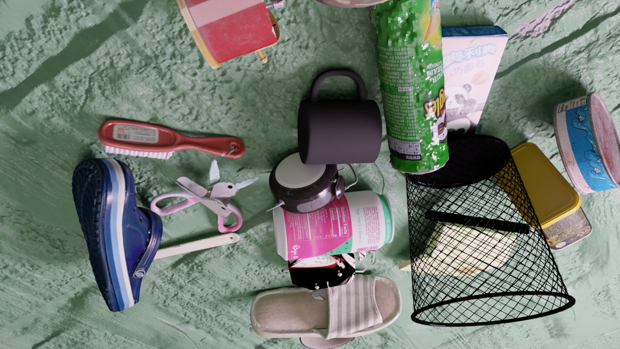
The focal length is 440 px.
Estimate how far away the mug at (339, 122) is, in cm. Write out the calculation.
Opposite edges: (339, 69), (339, 164)
Actual size ≈ 11.5 cm
Size in the image = 164 - 69 = 95 px
Depth = focal length * actual size / size in the image = 440 * 11.5 / 95 = 53.3 cm
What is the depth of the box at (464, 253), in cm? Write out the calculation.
Opposite edges: (399, 267), (515, 235)
Actual size ≈ 21.3 cm
Size in the image = sqrt((515 - 399)^2 + (267 - 235)^2) = 120 px
Depth = focal length * actual size / size in the image = 440 * 21.3 / 120 = 78.1 cm
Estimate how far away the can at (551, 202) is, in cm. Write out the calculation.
Opposite edges: (528, 142), (571, 245)
Actual size ≈ 16.3 cm
Size in the image = sqrt((571 - 528)^2 + (245 - 142)^2) = 112 px
Depth = focal length * actual size / size in the image = 440 * 16.3 / 112 = 64.0 cm
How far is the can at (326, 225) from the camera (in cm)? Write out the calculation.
Opposite edges: (274, 233), (394, 218)
Actual size ≈ 17.6 cm
Size in the image = sqrt((394 - 274)^2 + (233 - 218)^2) = 121 px
Depth = focal length * actual size / size in the image = 440 * 17.6 / 121 = 64.0 cm
